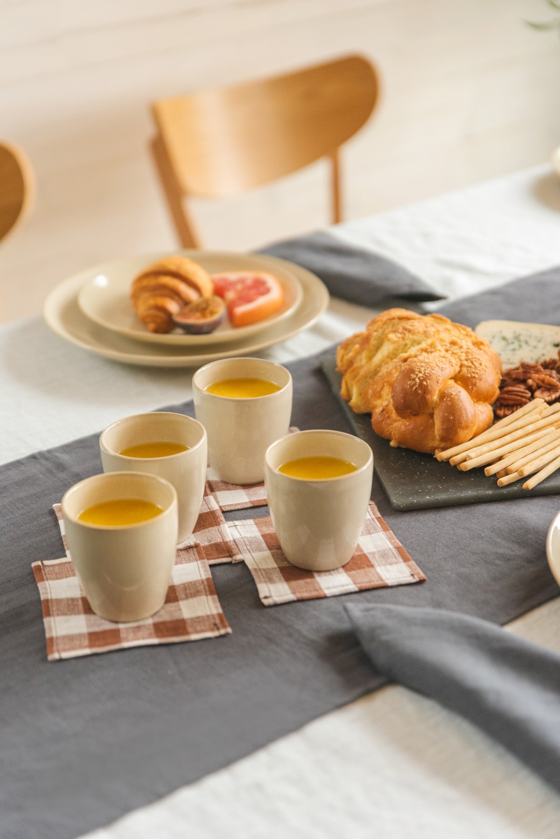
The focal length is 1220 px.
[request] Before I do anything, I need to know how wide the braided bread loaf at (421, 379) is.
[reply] Somewhere near 0.131 m.
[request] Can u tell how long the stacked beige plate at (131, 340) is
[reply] Somewhere around 0.273 m.
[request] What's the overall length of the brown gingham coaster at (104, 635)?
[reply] Roughly 0.119 m at its longest.
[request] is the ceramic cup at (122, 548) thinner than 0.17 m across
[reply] Yes
